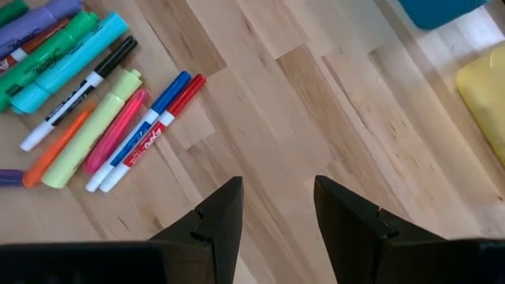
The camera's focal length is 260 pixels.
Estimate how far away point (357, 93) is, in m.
0.27
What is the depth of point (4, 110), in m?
0.23
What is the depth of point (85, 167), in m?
0.23
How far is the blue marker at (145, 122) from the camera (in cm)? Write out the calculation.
True span: about 13.9 cm
Opposite edges: (88, 191), (188, 72)
Span in pixels = sqrt((188 - 88)^2 + (191 - 72)^2) = 155 px
Depth = focal length * true span / span in pixels = 260 * 13.9 / 155 = 23.3 cm
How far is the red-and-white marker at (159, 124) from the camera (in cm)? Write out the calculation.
True span: about 13.9 cm
Opposite edges: (102, 190), (203, 76)
Span in pixels = sqrt((203 - 102)^2 + (190 - 76)^2) = 152 px
Depth = focal length * true span / span in pixels = 260 * 13.9 / 152 = 23.8 cm
